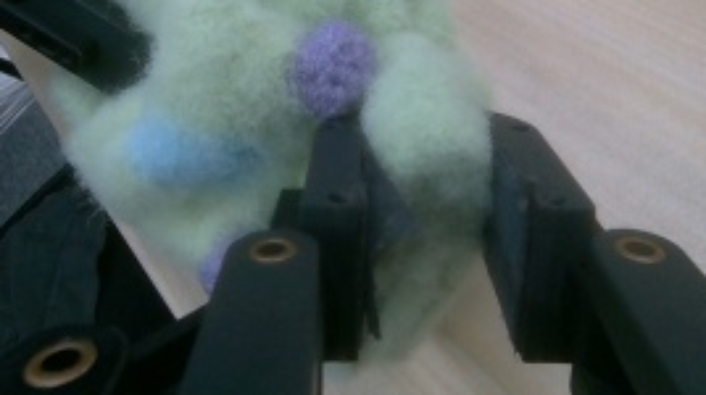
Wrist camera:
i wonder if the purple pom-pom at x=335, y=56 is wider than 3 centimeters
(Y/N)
N
